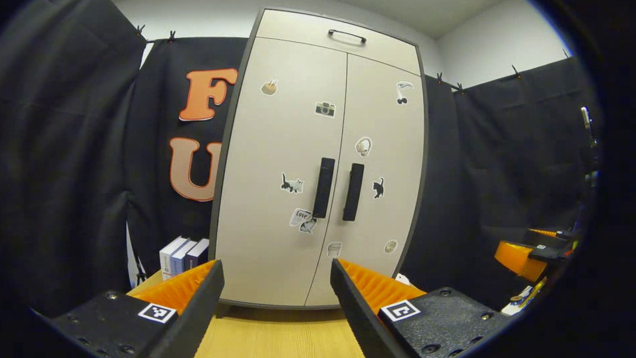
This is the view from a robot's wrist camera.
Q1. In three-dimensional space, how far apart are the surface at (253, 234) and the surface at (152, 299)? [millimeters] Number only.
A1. 412

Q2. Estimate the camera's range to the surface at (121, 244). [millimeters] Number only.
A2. 712

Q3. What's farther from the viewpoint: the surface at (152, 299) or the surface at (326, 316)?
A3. surface at (326, 316)

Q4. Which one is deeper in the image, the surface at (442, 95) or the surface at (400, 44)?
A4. surface at (442, 95)

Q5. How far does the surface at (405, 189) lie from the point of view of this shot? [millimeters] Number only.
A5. 553

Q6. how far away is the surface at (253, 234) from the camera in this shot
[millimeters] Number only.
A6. 468

